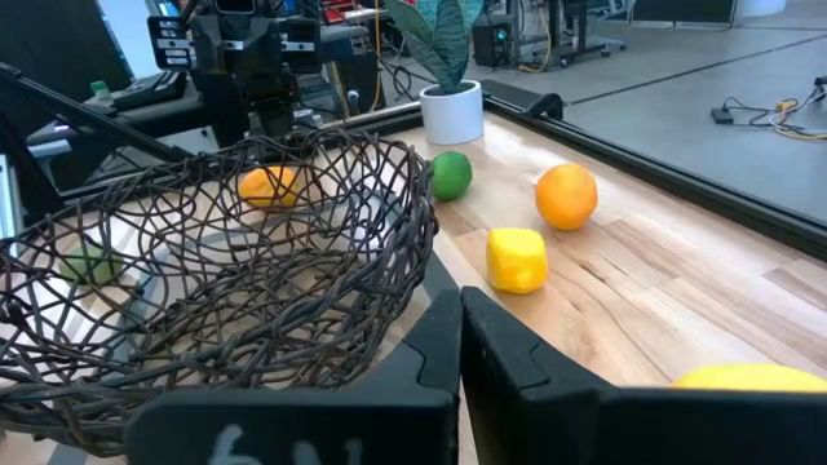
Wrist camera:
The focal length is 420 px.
Prompt: In a 1x2 grid whose cells are indexed by increasing x, which cell contains the basket at (248, 296), column 1 or column 0?
A) column 1 B) column 0
Response: B)

Prompt: Fill the blank with left or right so the sentence is incorrect for the camera view: 'The gripper is not to the ___ of the yellow fruit at (518, 265).'
A) left B) right
Response: A)

Prompt: With y pointing up, when moving the mouse from the yellow fruit at (518, 265) to the lime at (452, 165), is the vertical offset negative or positive?
A) negative B) positive
Response: B)

Prompt: To close the horizontal gap between the yellow fruit at (518, 265) and the gripper by moving only the gripper, should it be shifted left or right?
A) right B) left
Response: A)

